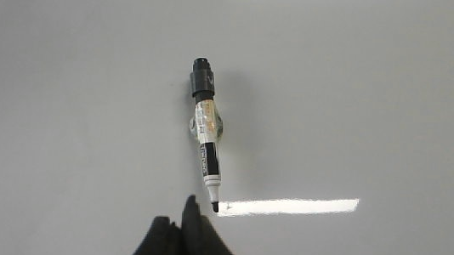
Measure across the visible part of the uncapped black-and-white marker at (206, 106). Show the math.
Actual size ≈ 11.3 cm
Endpoints: (206, 59), (206, 187)
Size in pixels = 187 − 59 = 128 px
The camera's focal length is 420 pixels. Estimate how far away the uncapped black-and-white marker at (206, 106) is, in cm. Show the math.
Distance from the camera = focal length × actual size / size in pixels = 420 × 11.3 / 128 = 37.1 cm
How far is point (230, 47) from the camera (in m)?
0.39
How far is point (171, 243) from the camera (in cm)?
10.8
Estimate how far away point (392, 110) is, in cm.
37.7
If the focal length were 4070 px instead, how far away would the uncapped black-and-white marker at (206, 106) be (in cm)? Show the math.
Distance from the camera = focal length × actual size / size in pixels = 4070 × 11.3 / 128 = 359.3 cm
